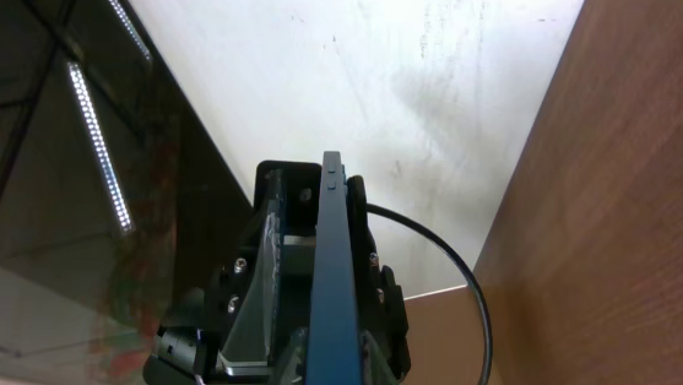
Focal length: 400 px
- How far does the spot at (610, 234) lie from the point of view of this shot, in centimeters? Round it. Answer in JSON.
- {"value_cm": 39}
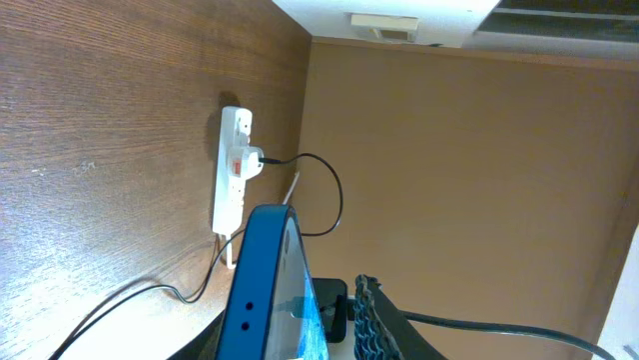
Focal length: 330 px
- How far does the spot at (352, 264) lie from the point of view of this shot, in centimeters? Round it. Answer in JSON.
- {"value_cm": 90}
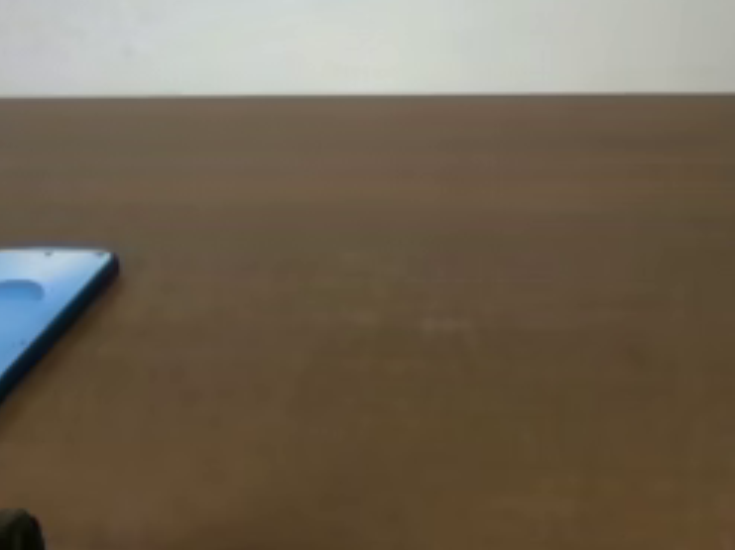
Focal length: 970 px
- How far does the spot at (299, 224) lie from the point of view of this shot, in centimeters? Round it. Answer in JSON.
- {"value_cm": 52}
